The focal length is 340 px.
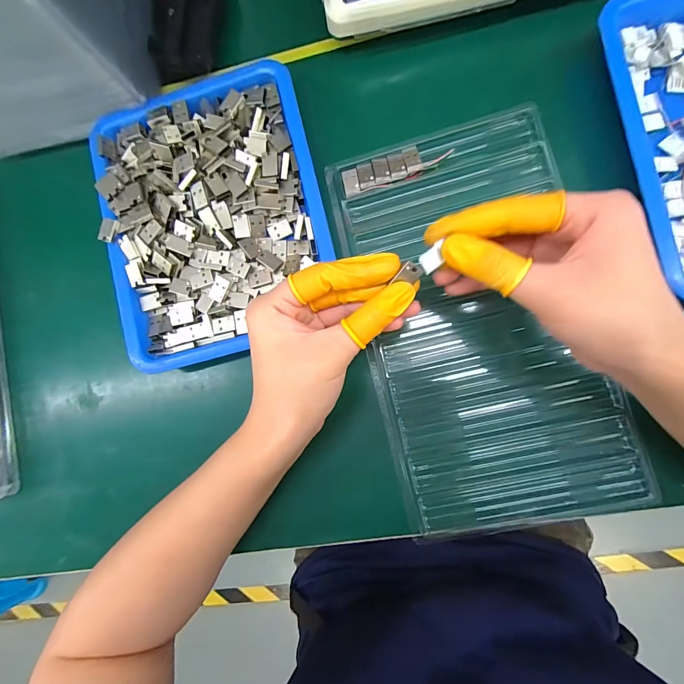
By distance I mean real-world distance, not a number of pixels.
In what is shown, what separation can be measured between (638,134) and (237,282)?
29.3 centimetres

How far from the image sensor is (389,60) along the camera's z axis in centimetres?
29.1

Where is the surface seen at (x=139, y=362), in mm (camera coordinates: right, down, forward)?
(-155, 16, 263)

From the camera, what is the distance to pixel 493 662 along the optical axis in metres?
0.227

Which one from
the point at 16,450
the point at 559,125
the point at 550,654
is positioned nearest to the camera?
the point at 550,654

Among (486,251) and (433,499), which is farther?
(433,499)

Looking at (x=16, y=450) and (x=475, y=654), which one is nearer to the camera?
(x=475, y=654)

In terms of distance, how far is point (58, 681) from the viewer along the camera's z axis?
215 mm

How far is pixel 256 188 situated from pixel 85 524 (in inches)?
12.32

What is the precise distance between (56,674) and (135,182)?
0.335m

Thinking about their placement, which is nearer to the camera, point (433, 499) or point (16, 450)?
point (433, 499)

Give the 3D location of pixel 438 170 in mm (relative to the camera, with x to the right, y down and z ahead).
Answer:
(74, -132, 263)

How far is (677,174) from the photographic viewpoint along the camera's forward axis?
0.234 meters

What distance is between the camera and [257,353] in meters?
0.196

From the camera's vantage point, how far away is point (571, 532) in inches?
15.45

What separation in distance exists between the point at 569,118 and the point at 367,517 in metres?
0.350

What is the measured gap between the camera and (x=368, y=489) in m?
0.268

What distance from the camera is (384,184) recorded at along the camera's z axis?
26.5 centimetres

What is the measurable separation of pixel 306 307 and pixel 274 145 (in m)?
0.141

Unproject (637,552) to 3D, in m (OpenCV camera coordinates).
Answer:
(0.764, 0.544, 0.888)

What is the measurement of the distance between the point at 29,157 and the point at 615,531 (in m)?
1.397

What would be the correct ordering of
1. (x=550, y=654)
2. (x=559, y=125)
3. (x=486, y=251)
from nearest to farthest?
1. (x=486, y=251)
2. (x=550, y=654)
3. (x=559, y=125)

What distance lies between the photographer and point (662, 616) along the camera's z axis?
81.2 cm
